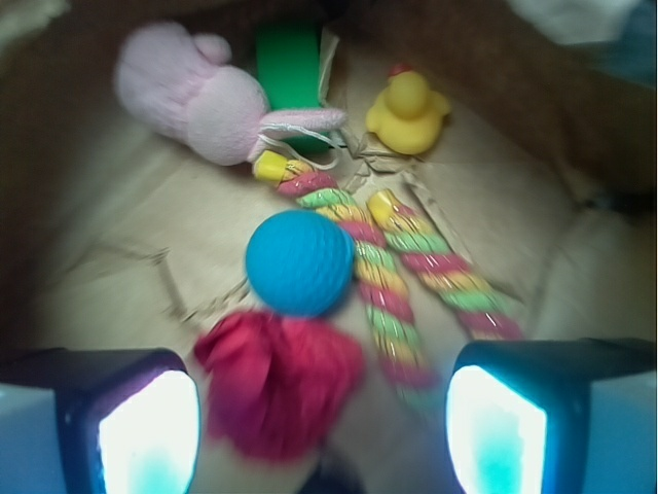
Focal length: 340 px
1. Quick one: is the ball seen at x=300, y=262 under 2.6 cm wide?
no
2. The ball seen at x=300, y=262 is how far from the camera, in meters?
0.120 m
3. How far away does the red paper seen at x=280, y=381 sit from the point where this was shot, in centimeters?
10.9 cm
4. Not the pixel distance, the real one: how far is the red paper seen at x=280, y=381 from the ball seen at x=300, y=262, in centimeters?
4.0 cm
